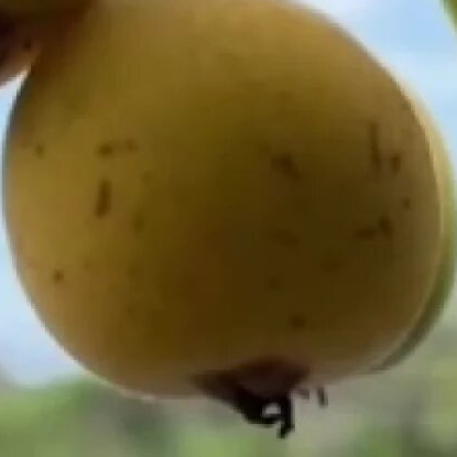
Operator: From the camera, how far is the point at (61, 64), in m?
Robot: From the viewpoint of this photo, the point at (61, 64) is 0.283 metres away.
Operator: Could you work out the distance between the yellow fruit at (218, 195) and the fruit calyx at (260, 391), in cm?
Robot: The real-world distance between the yellow fruit at (218, 195) and the fruit calyx at (260, 391) is approximately 2.4 centimetres.
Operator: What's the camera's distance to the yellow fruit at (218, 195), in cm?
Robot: In this image, the depth of the yellow fruit at (218, 195) is roughly 27.3 centimetres.
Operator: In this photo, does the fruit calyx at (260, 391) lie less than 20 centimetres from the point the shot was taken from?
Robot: No
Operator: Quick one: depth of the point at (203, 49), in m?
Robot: From where the picture was taken, the point at (203, 49) is about 0.278 metres away.
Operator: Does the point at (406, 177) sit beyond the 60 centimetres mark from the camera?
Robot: No
